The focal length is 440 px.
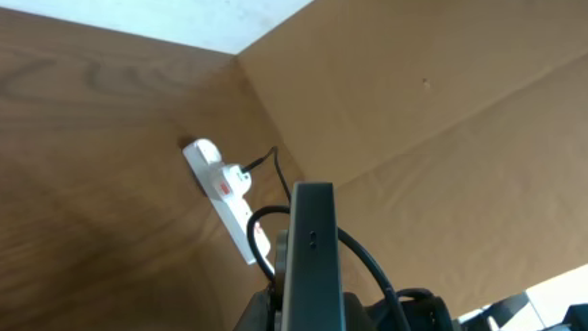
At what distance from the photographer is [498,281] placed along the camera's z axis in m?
0.974

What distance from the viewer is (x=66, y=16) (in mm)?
600

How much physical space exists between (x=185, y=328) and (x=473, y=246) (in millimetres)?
713

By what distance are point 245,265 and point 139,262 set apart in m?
0.211

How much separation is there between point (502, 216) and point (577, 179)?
172 mm

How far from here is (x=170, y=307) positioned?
50.7 cm

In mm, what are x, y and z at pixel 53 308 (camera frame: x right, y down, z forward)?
(-207, 124, 390)

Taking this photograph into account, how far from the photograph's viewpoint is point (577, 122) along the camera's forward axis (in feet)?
2.842

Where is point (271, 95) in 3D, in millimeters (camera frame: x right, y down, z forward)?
(-55, -175, 1100)

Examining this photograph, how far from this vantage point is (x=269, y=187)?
0.907 meters

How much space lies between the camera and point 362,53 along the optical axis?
100.2 centimetres

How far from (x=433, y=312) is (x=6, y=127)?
0.423 metres

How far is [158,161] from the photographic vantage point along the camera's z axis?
2.059ft

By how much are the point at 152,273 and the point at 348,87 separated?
0.669 m

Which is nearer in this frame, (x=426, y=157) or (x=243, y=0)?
(x=243, y=0)

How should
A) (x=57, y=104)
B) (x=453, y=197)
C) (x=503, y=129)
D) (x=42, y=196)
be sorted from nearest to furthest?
(x=42, y=196)
(x=57, y=104)
(x=503, y=129)
(x=453, y=197)

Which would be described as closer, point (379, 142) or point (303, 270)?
point (303, 270)

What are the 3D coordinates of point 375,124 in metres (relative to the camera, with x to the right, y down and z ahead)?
(0.191, -0.095, 1.019)

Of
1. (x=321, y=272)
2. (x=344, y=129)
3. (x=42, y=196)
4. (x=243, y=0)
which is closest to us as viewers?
(x=321, y=272)

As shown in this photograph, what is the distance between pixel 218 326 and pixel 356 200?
1.891 feet

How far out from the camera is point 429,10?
93.6 cm

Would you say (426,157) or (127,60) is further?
(426,157)

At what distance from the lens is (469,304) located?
1.005 m
